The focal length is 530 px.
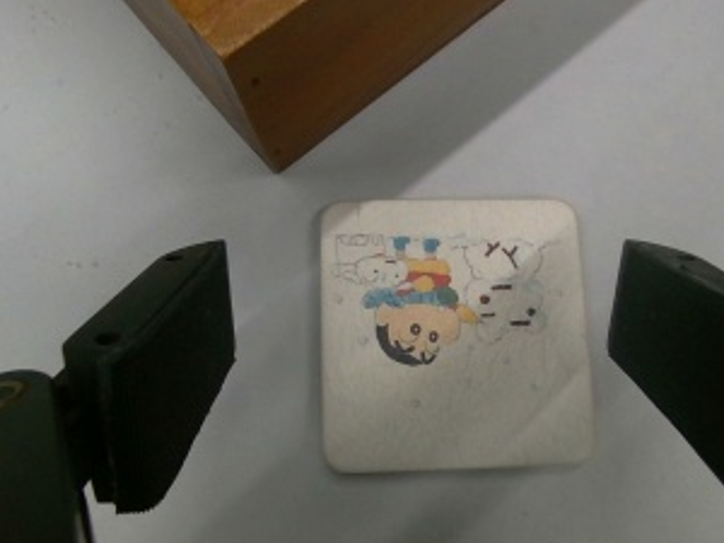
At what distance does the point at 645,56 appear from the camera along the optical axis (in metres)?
0.128

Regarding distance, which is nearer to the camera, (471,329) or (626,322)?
(626,322)

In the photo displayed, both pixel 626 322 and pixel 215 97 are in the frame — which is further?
pixel 215 97

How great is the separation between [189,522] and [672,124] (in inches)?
5.70

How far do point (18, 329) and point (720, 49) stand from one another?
18.2 centimetres

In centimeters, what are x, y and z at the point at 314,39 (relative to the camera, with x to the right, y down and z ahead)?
(-0.8, -3.8, 8.6)

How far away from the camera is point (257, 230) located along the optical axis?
0.398ft

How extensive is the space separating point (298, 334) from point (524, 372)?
5.0 centimetres

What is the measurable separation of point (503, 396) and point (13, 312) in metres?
0.108

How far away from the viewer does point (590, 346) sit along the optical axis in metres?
0.117

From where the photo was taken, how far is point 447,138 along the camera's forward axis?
125 millimetres

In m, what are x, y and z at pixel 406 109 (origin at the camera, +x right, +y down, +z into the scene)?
(0.011, -0.039, 0.126)

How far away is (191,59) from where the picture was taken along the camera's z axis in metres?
0.099

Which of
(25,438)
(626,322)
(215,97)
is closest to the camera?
(25,438)

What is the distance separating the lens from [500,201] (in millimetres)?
117

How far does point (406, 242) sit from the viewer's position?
11.5cm

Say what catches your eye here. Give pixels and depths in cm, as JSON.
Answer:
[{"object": "flat card", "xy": [452, 334], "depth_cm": 11.2}]

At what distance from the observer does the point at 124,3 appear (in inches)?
5.16
